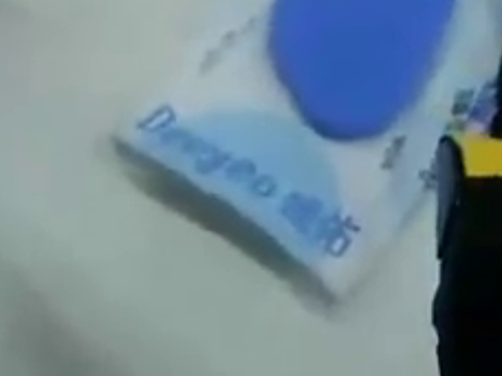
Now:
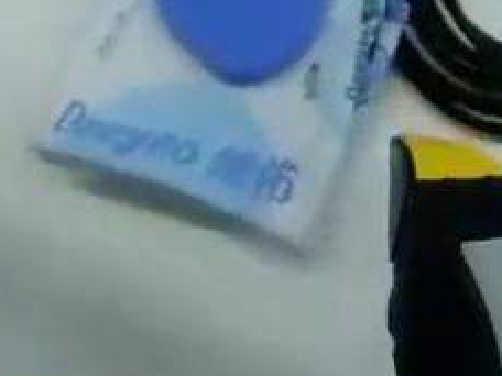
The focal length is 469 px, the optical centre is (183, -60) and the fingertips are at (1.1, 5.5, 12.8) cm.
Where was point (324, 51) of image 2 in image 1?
[410, 129]
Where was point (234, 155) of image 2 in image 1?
[303, 200]
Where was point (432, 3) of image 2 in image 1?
out of view
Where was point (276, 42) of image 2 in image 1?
[369, 107]
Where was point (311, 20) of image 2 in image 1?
[406, 97]
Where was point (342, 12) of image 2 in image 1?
[435, 97]
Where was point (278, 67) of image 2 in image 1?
[365, 131]
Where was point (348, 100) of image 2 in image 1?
[419, 180]
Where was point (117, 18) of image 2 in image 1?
[226, 36]
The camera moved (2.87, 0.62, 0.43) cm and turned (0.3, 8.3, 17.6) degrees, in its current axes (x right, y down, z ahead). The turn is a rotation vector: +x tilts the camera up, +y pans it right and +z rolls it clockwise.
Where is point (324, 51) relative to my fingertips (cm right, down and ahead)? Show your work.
In image 1: (410, 129)
Lens distortion: too large to triangulate
Depth: about 14.8 cm
Right of the camera: about 4.7 cm
Down from the camera: about 3.7 cm
Offset = (right, down, depth) - fingertips = (4.7, 3.7, 14.8) - (1.1, 5.5, 12.8) = (3.6, -1.8, 2.0) cm
Between the fingers? no
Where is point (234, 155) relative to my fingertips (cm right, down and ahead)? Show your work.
In image 1: (303, 200)
Lens distortion: too large to triangulate
Depth: about 13.3 cm
Right of the camera: about 1.6 cm
Down from the camera: about 6.6 cm
Offset = (right, down, depth) - fingertips = (1.6, 6.6, 13.3) - (1.1, 5.5, 12.8) = (0.5, 1.1, 0.5) cm
Between the fingers? maybe
